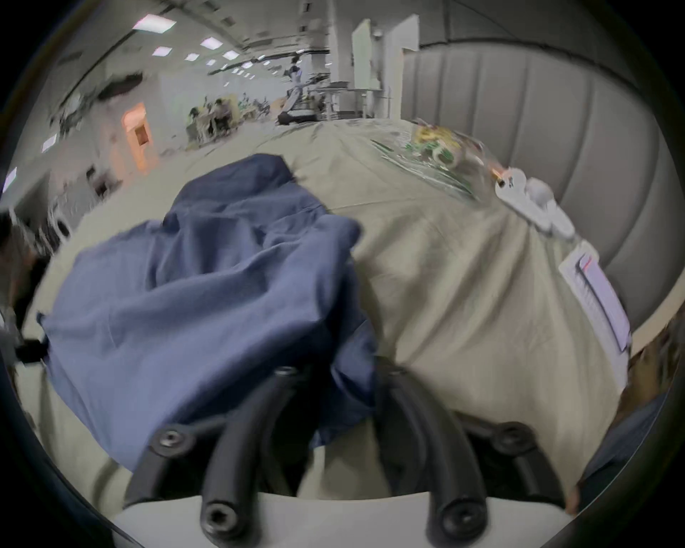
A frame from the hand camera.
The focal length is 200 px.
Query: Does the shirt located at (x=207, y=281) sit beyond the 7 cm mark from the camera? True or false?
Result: true
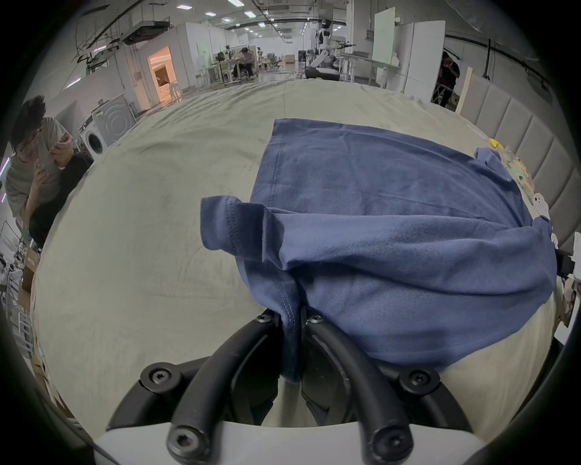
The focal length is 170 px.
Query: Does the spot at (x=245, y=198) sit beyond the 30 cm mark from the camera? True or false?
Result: false
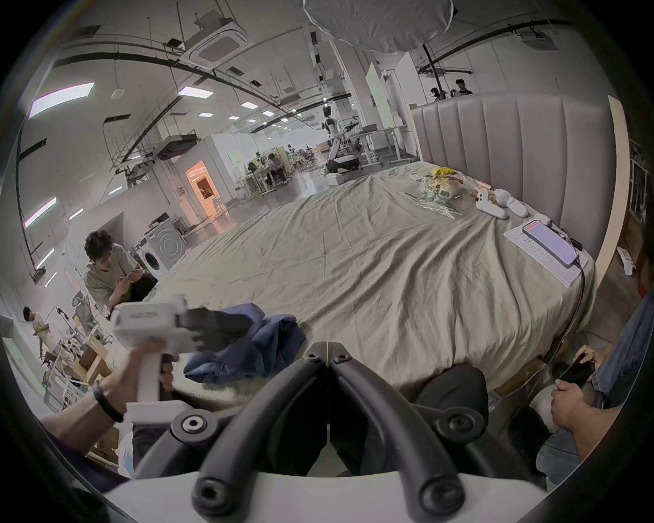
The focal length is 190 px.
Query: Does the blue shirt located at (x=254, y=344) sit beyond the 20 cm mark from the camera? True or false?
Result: true
